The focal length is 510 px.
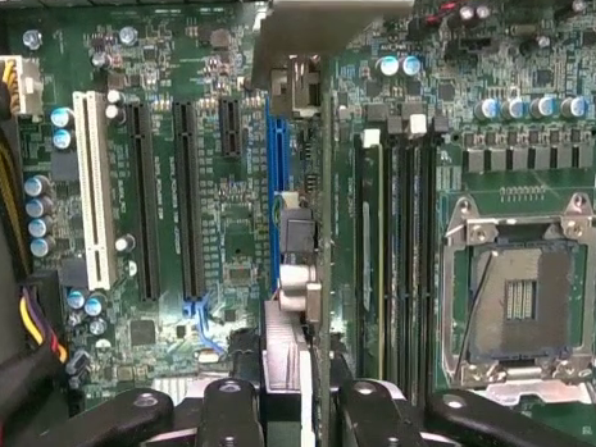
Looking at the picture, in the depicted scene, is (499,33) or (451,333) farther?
(451,333)

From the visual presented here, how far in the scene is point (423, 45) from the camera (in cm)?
22.8

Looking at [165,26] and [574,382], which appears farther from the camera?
[574,382]

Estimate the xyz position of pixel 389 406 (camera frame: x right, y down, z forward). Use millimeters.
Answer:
(18, 37, 104)

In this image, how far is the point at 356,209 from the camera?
23.5cm

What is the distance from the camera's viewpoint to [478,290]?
0.819ft

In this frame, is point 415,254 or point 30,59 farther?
point 415,254

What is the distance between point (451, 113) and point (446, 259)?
6.8 centimetres

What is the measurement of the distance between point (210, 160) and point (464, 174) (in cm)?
11.8

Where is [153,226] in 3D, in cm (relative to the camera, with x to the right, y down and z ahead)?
(-6.6, 0.1, 22.7)

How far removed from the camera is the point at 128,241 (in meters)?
0.222

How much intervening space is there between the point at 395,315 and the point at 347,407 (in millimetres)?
148

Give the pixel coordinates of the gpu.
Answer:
(298, 261)

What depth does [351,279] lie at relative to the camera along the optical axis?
0.241 m

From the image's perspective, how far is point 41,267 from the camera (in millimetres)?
224

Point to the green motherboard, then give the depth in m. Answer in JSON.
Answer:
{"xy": [182, 55], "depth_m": 0.217}

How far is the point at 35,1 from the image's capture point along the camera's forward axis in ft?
0.642

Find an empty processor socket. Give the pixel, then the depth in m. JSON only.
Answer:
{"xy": [517, 299], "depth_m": 0.255}

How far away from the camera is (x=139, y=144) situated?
0.703 feet

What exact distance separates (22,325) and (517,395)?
235 mm
